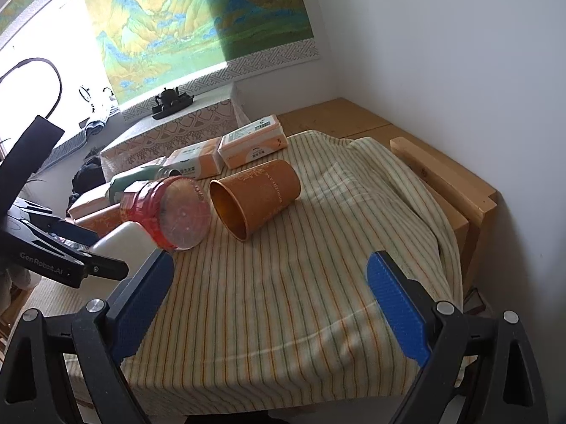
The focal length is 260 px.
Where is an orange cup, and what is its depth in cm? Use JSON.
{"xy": [247, 198], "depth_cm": 25.3}
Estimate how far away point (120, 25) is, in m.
1.36
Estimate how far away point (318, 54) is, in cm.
164.4
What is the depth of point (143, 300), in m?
0.08
